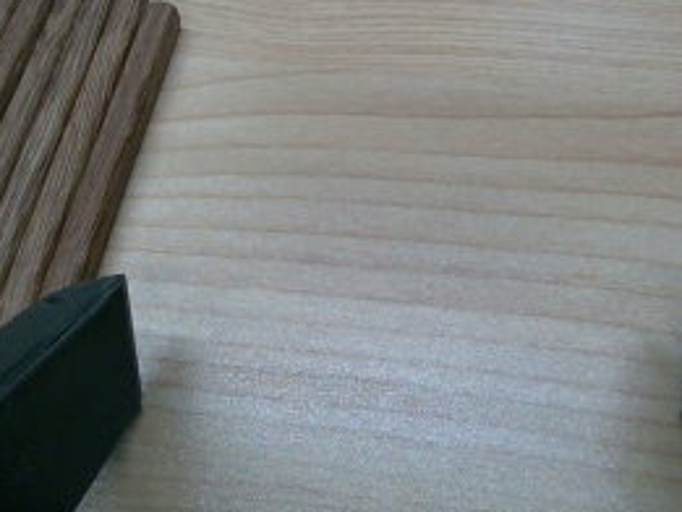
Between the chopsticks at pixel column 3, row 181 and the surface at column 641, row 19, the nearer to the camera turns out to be the chopsticks at pixel column 3, row 181.
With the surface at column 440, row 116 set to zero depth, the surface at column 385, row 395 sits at -2.7 centimetres.
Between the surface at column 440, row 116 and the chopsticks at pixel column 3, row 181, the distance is 9.0 centimetres.
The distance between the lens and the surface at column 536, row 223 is 11.1 centimetres.
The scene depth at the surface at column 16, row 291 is 10.1 centimetres.
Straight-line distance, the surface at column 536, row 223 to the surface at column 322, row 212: 4.2 centimetres.
